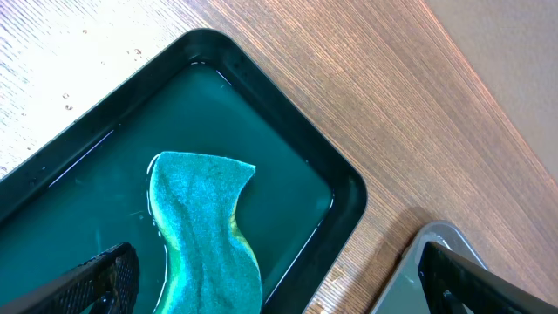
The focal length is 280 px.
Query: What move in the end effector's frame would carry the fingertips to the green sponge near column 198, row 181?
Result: Left 5.2 cm / down 2.4 cm / forward 8.9 cm.
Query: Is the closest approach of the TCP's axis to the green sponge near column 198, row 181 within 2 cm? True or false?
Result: False.
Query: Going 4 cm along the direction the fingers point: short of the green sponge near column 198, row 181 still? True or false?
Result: True.
